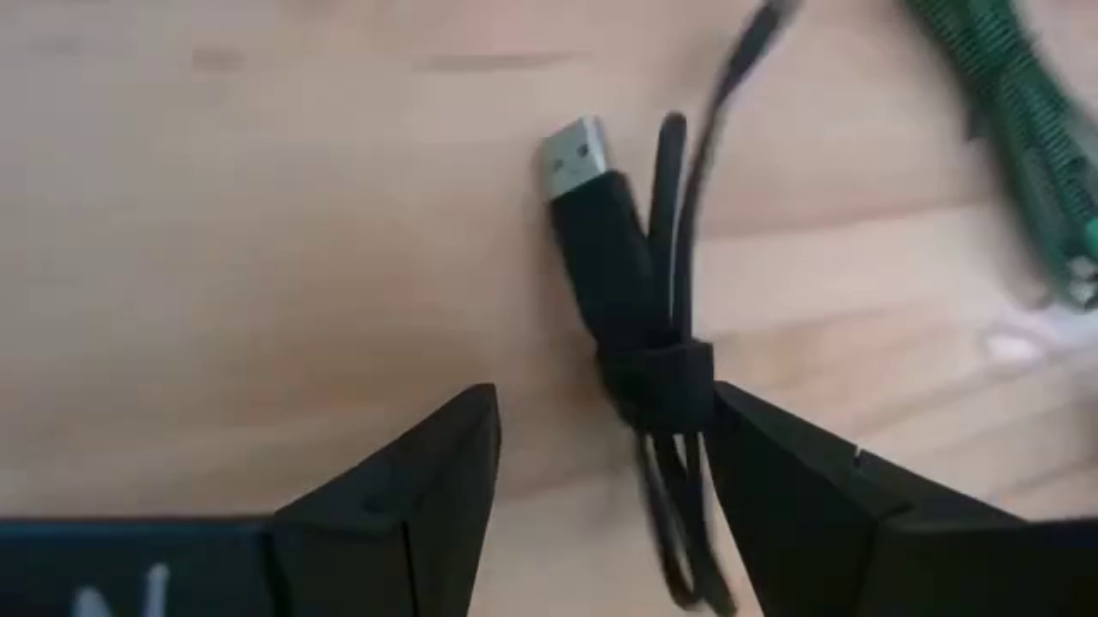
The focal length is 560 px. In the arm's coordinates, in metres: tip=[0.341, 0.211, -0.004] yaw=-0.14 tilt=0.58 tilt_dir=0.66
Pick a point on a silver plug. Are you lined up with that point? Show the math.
Silver plug: at (639, 326)
Spot straight below the gripper: (605, 410)
Gap right in the picture: about 0.003 m
Gap up in the picture: about 0.017 m
Picture right, in the arm's axes = (cos(yaw), sin(yaw)) = (cos(-0.14), sin(-0.14)) = (0.990, -0.140)
Picture up, in the arm's axes = (-sin(yaw), cos(yaw)) = (0.140, 0.990)
Move = gap right * picture right + gap up * picture up = 0.003 * (0.990, -0.140) + 0.017 * (0.140, 0.990) = (0.005, 0.016) m
Target = tip + move = (0.341, 0.211) + (0.005, 0.016) = (0.346, 0.227) m
Length of the move = sqrt(0.005^2 + 0.016^2) = 0.017 m
Lined up (within 0.02 m)? 0.017 < 0.02, so yes
